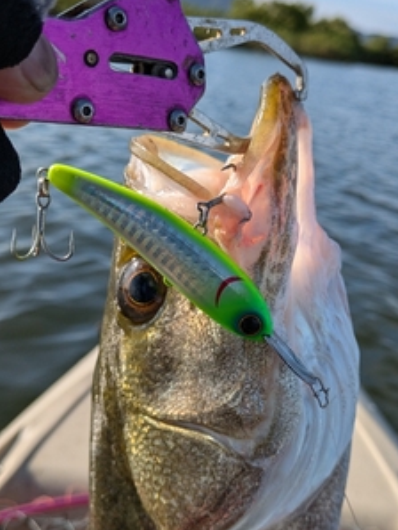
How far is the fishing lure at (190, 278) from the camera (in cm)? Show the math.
Endpoints: (54, 163), (328, 394)
Real span ~ 11.6 cm
Span in pixels = sqrt((328 - 54)**2 + (394 - 163)**2) = 358 px
Focal length ~ 650 px
Distance = focal length * real span / span in pixels = 650 * 11.6 / 358 = 21.1 cm
